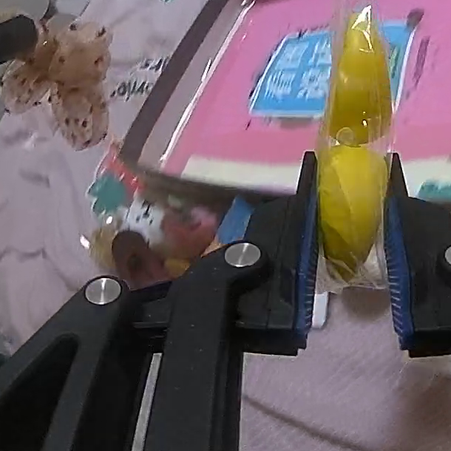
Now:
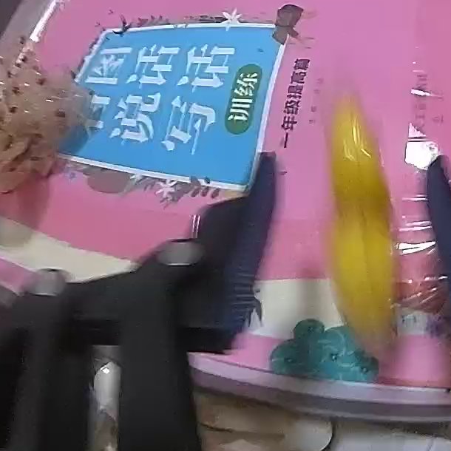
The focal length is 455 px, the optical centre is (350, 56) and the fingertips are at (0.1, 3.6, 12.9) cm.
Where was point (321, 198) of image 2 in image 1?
[439, 112]
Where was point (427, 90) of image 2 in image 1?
out of view
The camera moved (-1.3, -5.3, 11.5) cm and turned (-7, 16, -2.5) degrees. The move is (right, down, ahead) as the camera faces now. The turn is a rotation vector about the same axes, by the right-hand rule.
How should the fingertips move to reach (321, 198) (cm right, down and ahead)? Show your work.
In image 1: (439, 112)
Lens distortion: small
With the camera's turn undone = (439, 112) rotated by (7, -16, 2.5) degrees = (309, 56)
Shift in y = 56 - 198 = -142 px
Pixels from centre = 56 - 56 = 0 px
Depth = (focal length · move down - pixels from centre · move ahead) / shift = (455 · (-5.3) - 0 · 11.5) / (-142) = (-2411.5 - 0) / (-142) = -2411.5 / (-142) = 17.0 cm
Right of the camera ≈ -1.1 cm
Down from the camera ≈ 5.5 cm
From the fingertips = (right, down, depth) - fingertips = (-1.1, 5.5, 17.0) - (0.1, 3.6, 12.9) = (-1.2, 1.9, 4.1) cm
Between the fingers? no
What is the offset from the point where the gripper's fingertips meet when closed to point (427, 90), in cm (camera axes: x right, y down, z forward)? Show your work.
In image 1: out of view, so can't triangulate
Depth ≈ 18.9 cm
Right of the camera = (x - centre x) · depth / focal length = (427 - 350) · 18.9 / 455 = 3.2 cm
Down from the camera = (y - centre y) · depth / focal length = (90 - 56) · 18.9 / 455 = 1.4 cm
From the fingertips = (right, down, depth) - fingertips = (3.2, 1.4, 18.9) - (0.1, 3.6, 12.9) = (3.1, -2.2, 6.0) cm
Between the fingers? no
